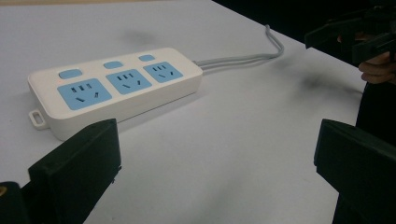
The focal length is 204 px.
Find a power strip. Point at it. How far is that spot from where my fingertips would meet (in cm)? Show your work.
Where the fingertips would meet: pixel (215, 125), depth ≈ 11.4 cm
Power strip: pixel (114, 88), depth ≈ 19.0 cm
Forward = object depth − fingertip depth = 19.0 − 11.4 = 7.6 cm
Right of the fingertips ≈ -8.8 cm
Down from the fingertips ≈ -3.0 cm
Straight-line distance = √(forward² + right² + down²) = √(7.6² + (-8.8)² + (-3.0)²) = 12.0 cm
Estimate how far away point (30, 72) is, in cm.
22.0
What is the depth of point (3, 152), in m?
0.152
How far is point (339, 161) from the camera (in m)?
0.074
